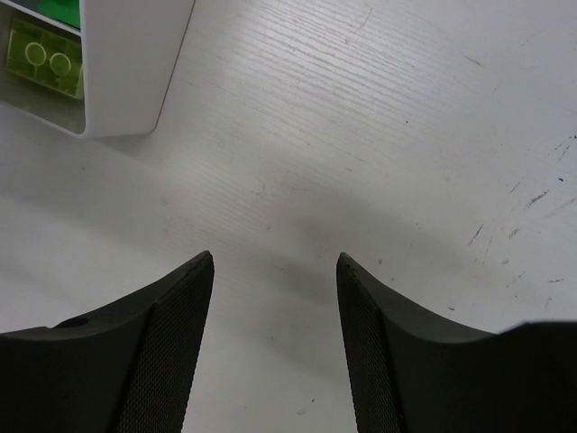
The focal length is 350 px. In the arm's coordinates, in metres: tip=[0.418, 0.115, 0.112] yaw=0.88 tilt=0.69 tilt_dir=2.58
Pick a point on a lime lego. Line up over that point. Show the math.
Lime lego: at (45, 59)
Spot straight below the gripper: (295, 215)
Gap right in the image ≈ -0.154 m
Gap up in the image ≈ 0.100 m
Image right, in the arm's axes = (cos(yaw), sin(yaw)) = (cos(0.88), sin(0.88)) = (0.637, 0.771)
Image up, in the arm's axes = (-sin(yaw), cos(yaw)) = (-0.771, 0.637)
Move = gap right × image right + gap up × image up = -0.154 × (0.637, 0.771) + 0.100 × (-0.771, 0.637) = (-0.175, -0.055) m
New position = tip + move = (0.418, 0.115) + (-0.175, -0.055) = (0.243, 0.060) m
Length of the move = √((-0.175)² + (-0.055)²) = 0.183 m
Lined up to begin with (within 0.02 m)? 0.183 ≥ 0.02, so no
